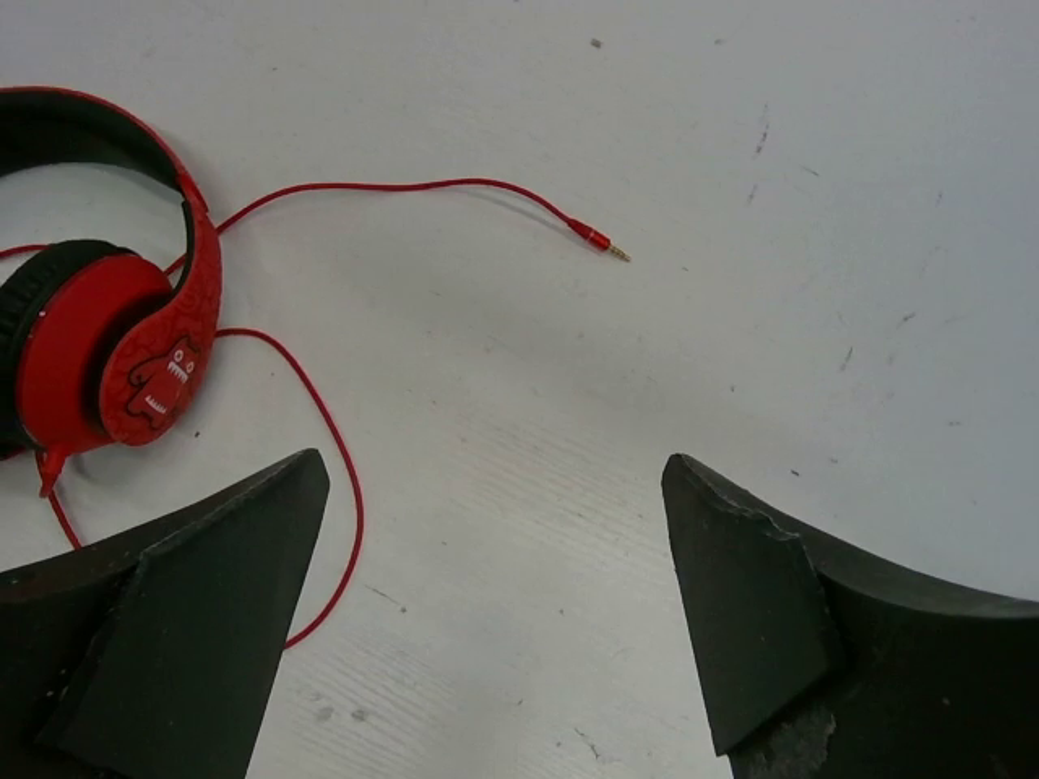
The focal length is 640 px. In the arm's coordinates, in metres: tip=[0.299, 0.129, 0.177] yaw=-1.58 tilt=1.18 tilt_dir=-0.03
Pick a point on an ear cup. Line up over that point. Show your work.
Ear cup: pixel (52, 266)
Where the gripper would land: (492, 529)
Error right in the picture ≈ -0.168 m
Error up in the picture ≈ 0.087 m
Picture right, in the arm's axes = (cos(yaw), sin(yaw)) = (cos(-1.58), sin(-1.58)) = (-0.009, -1.000)
Picture up, in the arm's axes = (-sin(yaw), cos(yaw)) = (1.000, -0.009)
Move = error right × picture right + error up × picture up = -0.168 × (-0.009, -1.000) + 0.087 × (1.000, -0.009) = (0.089, 0.167) m
New position = tip + move = (0.299, 0.129) + (0.089, 0.167) = (0.388, 0.296) m
Distance to move = √(0.089² + 0.167²) = 0.189 m
Lined up before moving (within 0.02 m)? 0.189 ≥ 0.02, so no
